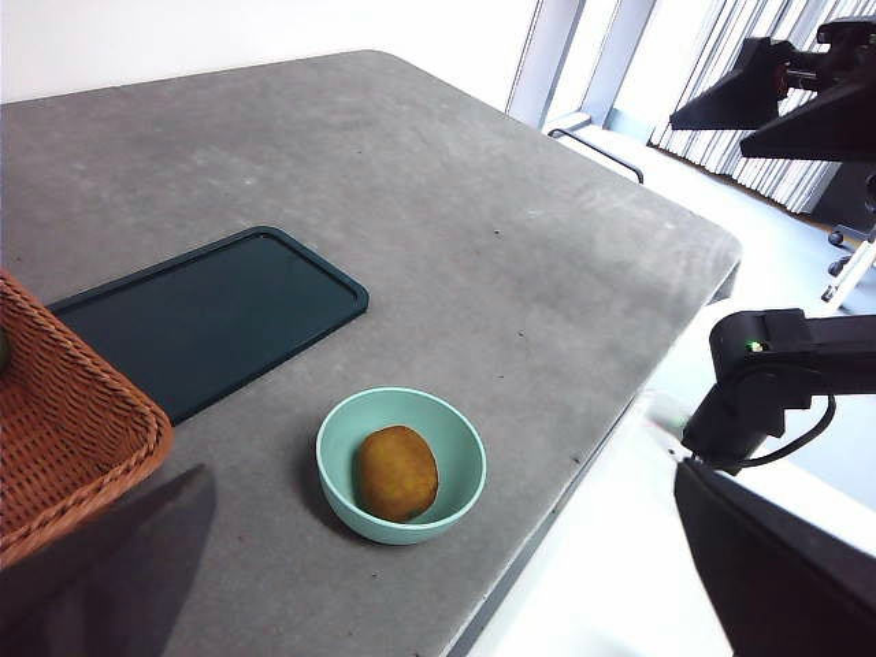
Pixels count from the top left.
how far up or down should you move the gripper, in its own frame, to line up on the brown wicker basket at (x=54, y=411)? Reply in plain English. Move the gripper 13.0 cm down.
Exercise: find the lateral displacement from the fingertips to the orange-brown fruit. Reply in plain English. Roughly 3.7 cm to the left.
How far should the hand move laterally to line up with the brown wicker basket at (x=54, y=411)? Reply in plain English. About 27.0 cm to the left, I think.
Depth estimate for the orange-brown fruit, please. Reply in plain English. Looks like 43.6 cm.
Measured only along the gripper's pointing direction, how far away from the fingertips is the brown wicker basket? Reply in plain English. About 27.4 cm, forward only.
